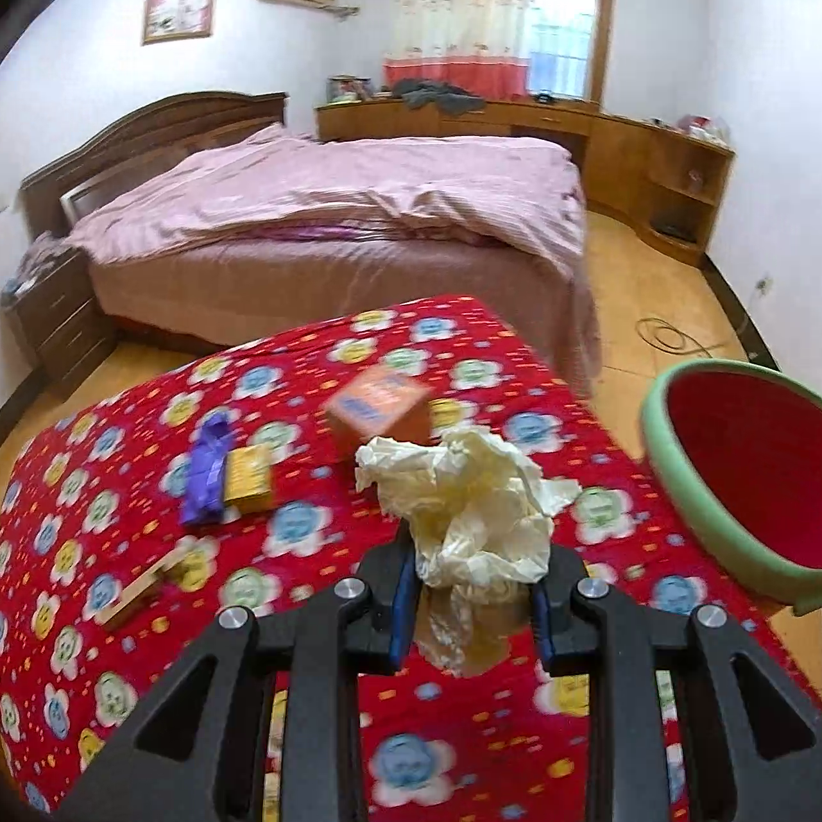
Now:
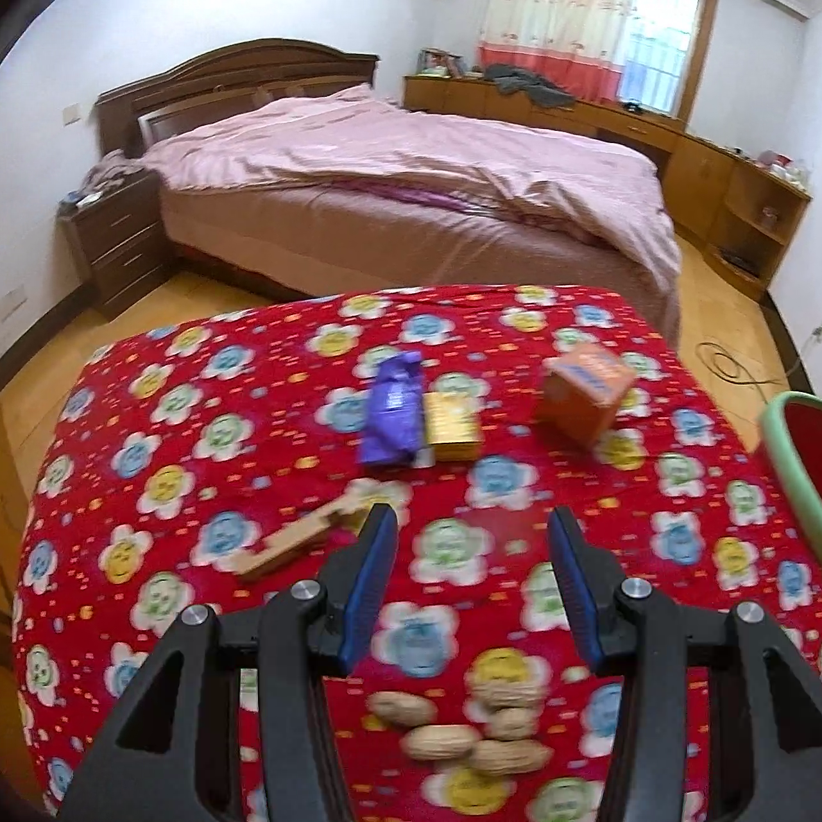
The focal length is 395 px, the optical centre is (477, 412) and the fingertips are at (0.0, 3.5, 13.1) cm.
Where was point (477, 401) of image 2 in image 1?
[286, 448]
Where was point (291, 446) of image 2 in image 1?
[141, 513]
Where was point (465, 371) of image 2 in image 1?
[282, 418]
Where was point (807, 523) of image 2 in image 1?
[695, 523]
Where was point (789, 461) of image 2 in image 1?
[665, 449]
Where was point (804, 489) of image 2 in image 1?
[683, 480]
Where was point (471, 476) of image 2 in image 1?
[271, 525]
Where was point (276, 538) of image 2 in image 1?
[125, 594]
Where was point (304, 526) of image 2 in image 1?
[142, 582]
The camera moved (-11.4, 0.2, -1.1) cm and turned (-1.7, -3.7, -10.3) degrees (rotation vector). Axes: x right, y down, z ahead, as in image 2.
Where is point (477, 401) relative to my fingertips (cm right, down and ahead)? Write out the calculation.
Match in image 1: (286, 448)
Lens distortion: too large to triangulate
Depth: about 26.2 cm
Right of the camera = (x - centre x) * depth / focal length = (477 - 477) * 26.2 / 395 = 0.0 cm
Down from the camera = (y - centre y) * depth / focal length = (401 - 412) * 26.2 / 395 = -0.7 cm
From the fingertips = (right, down, depth) - fingertips = (0.0, -0.7, 26.2) - (0.0, 3.5, 13.1) = (0.0, -4.2, 13.1) cm
Is that point where the fingertips would close? no
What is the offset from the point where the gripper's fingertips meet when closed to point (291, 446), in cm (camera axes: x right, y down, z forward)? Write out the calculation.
Match in image 1: (141, 513)
Lens distortion: too large to triangulate
Depth: about 21.8 cm
Right of the camera: about -11.1 cm
Down from the camera: about 2.0 cm
From the fingertips = (right, down, depth) - fingertips = (-11.1, 2.0, 21.8) - (0.0, 3.5, 13.1) = (-11.1, -1.5, 8.7) cm
Is that point where the fingertips would close? no
